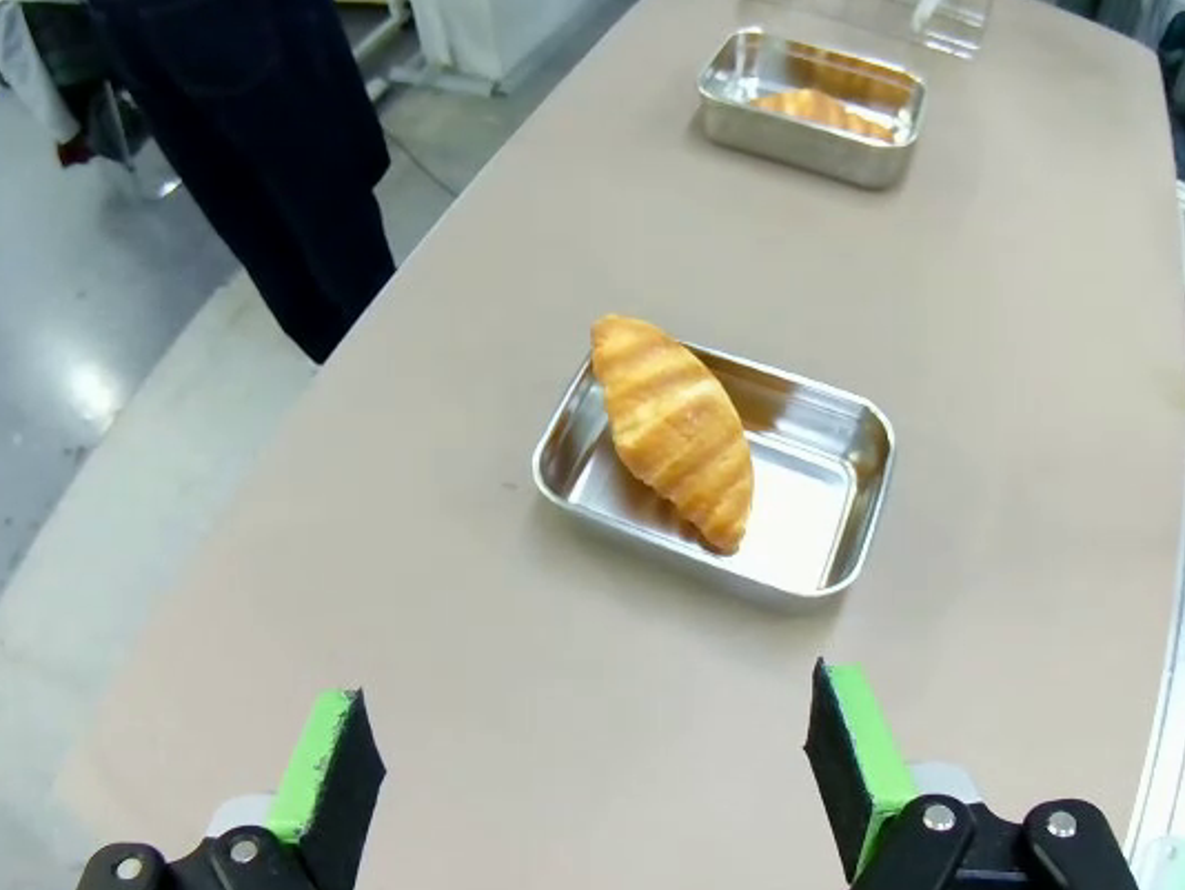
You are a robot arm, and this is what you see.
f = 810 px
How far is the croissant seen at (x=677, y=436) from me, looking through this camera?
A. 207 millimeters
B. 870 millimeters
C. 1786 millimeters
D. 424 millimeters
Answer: D
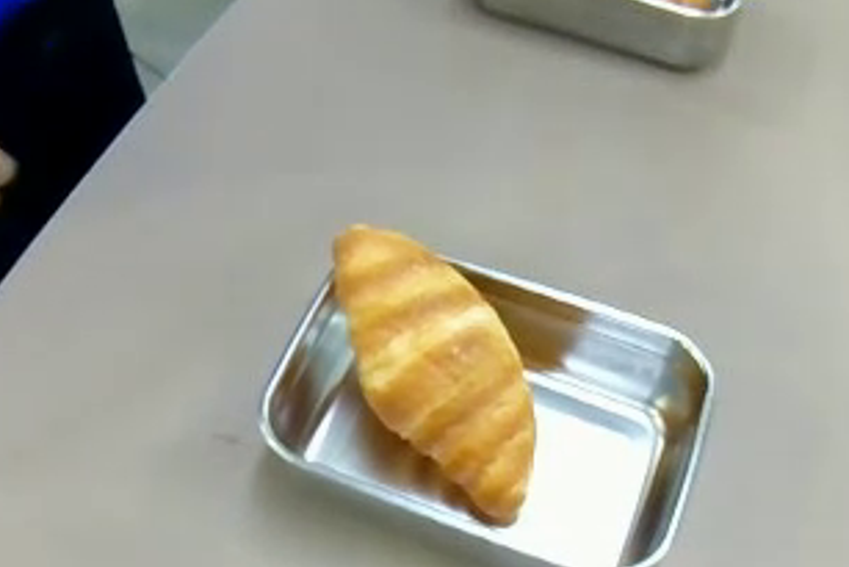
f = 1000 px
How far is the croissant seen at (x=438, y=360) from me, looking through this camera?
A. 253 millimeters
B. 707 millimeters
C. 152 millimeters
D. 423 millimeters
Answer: D
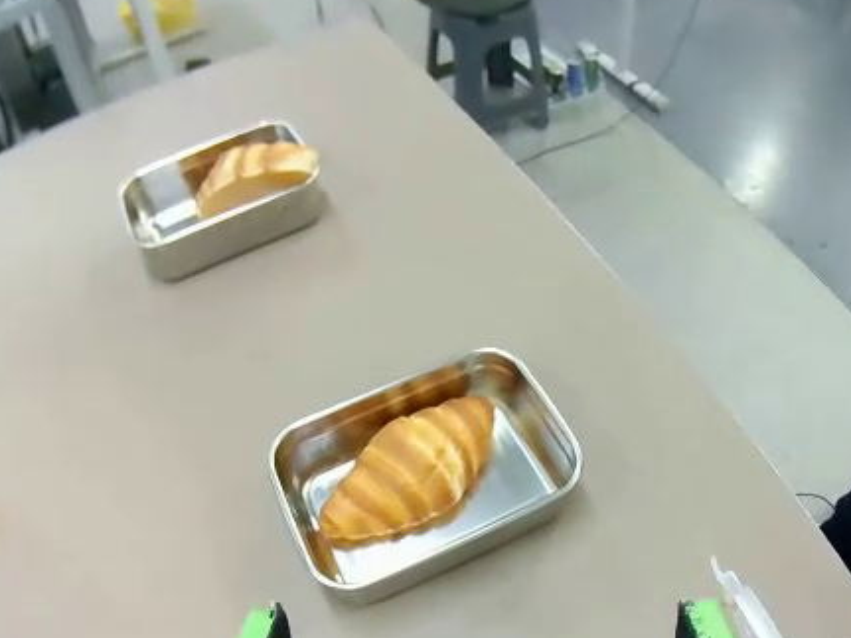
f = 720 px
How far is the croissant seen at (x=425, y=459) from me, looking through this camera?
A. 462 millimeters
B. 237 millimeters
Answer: A
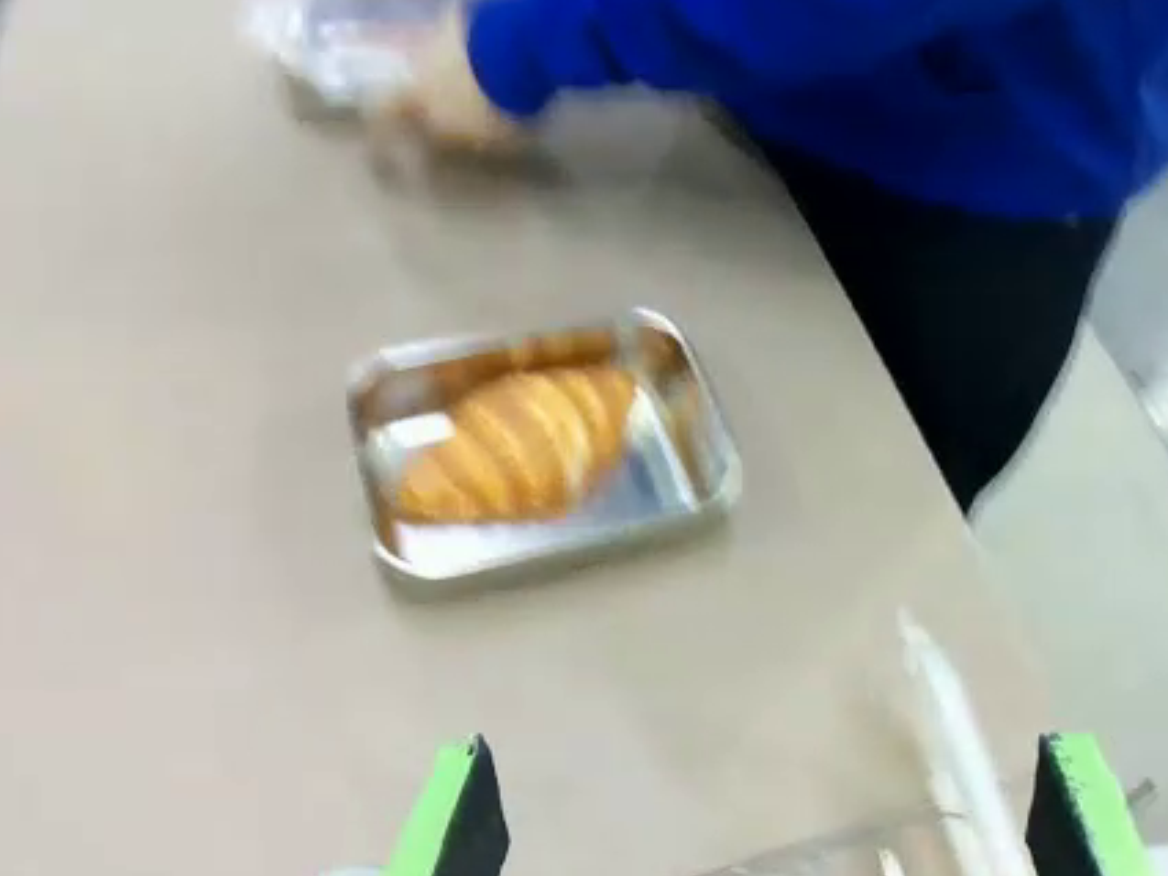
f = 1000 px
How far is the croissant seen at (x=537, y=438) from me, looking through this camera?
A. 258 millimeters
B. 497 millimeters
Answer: B
